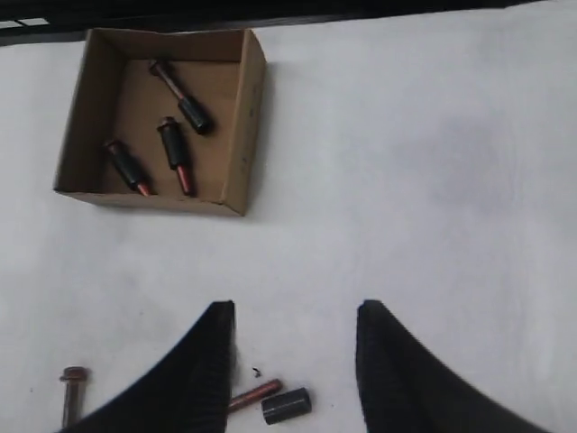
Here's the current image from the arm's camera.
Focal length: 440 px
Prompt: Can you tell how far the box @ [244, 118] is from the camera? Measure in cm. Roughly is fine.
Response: 35 centimeters

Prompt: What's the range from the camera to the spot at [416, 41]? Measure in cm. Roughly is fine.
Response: 38 centimeters

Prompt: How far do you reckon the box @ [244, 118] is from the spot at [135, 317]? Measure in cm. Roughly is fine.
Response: 19 centimeters

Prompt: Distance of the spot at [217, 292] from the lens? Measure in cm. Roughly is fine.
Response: 37 centimeters

